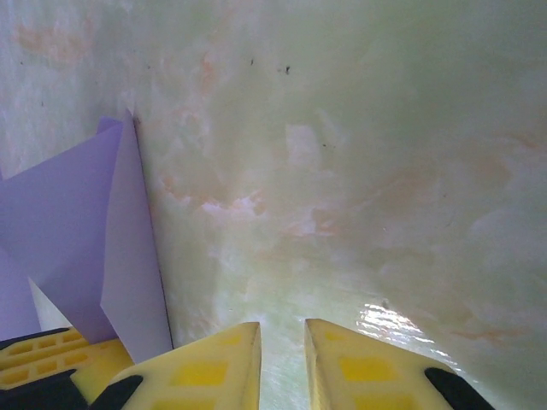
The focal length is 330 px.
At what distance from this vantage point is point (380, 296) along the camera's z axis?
101 millimetres

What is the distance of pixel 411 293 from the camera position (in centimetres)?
9.4

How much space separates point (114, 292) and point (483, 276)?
0.162 metres

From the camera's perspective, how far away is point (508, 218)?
0.074m

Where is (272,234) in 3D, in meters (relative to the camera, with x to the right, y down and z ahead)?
(-0.001, 0.011, 0.127)

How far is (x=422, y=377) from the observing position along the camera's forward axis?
6.0cm

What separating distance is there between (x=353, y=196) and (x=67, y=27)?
241 mm

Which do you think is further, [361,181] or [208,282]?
[208,282]

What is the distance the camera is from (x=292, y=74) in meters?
0.107

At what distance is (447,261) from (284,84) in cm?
7.3

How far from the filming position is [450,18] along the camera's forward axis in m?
0.075

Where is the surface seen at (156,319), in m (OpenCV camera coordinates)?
(-0.070, 0.067, 0.194)

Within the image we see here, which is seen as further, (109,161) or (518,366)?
(109,161)

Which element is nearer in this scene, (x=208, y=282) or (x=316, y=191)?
(x=316, y=191)

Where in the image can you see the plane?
[86, 231]

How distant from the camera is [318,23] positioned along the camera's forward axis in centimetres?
9.7

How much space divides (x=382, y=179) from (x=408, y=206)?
10 mm

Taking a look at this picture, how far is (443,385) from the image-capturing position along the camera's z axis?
5.8 cm
